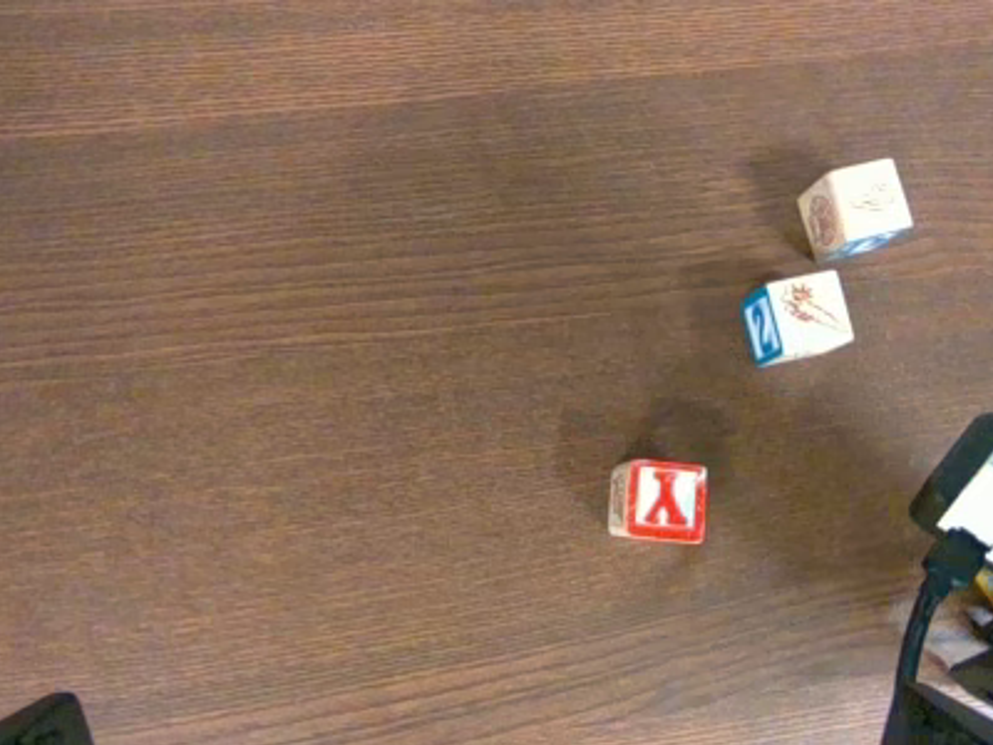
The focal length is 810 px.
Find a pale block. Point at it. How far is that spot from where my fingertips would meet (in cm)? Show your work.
Where the fingertips would meet: pixel (485, 734), depth ≈ 9.5 cm
Pale block: pixel (798, 319), depth ≈ 32.3 cm
Ahead = object depth - fingertip depth = 32.3 - 9.5 = 22.8 cm
Right of the fingertips ≈ 12.3 cm
Down from the fingertips ≈ -8.6 cm
Distance = sqrt(ahead^2 + right^2 + down^2) = sqrt(22.8^2 + 12.3^2 + (-8.6)^2) = 27.3 cm
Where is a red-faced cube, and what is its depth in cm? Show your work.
Pixel: (659, 487)
Edges: (613, 497), (704, 504)
Size in the image = sqrt((704 - 613)^2 + (504 - 497)^2) = 91 px
True size ≈ 3.5 cm
Depth = focal length * true size / size in the image = 810 * 3.5 / 91 = 31.2 cm
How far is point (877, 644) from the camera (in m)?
0.345
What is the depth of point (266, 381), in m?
0.336
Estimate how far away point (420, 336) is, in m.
0.343
